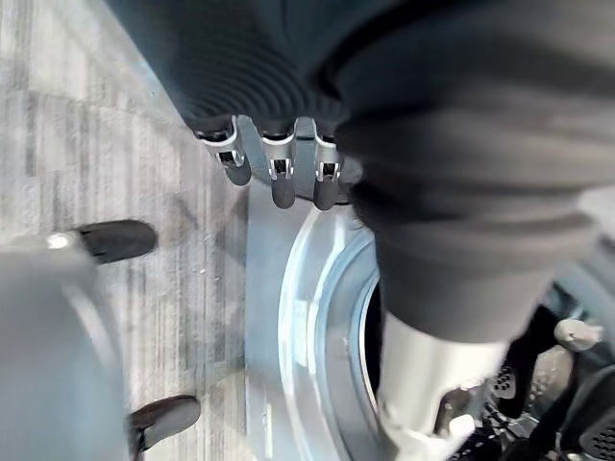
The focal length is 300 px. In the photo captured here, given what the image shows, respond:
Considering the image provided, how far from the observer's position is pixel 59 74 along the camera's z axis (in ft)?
1.541

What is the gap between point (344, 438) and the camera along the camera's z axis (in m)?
0.365

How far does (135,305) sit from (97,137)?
28.8 centimetres

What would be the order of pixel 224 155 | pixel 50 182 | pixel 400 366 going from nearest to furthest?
pixel 400 366, pixel 224 155, pixel 50 182

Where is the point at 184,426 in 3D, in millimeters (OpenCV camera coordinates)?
(-230, 316, 533)

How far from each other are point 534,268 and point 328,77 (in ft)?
0.202

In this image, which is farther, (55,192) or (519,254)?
(55,192)

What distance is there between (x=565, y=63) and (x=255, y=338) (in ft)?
1.976

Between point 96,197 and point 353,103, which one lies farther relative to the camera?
point 96,197

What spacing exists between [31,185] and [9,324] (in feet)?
1.344

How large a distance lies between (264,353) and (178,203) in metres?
0.323

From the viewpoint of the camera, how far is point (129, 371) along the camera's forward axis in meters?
0.522

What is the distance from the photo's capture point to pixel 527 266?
0.064 metres

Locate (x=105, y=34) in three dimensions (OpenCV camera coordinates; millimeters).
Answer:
(-350, -359, 500)

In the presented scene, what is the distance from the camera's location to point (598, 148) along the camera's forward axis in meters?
0.055

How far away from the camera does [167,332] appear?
55.5cm

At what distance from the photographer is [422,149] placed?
2.28 inches

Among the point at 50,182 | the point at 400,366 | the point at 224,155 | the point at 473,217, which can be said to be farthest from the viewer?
the point at 50,182

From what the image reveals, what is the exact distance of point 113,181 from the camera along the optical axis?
0.508 meters

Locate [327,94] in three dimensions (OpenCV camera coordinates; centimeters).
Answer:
(0.3, -3.8, 7.4)

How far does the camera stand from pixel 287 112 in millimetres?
86

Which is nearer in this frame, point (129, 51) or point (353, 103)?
point (353, 103)

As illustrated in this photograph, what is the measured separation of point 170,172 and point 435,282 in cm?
58.3
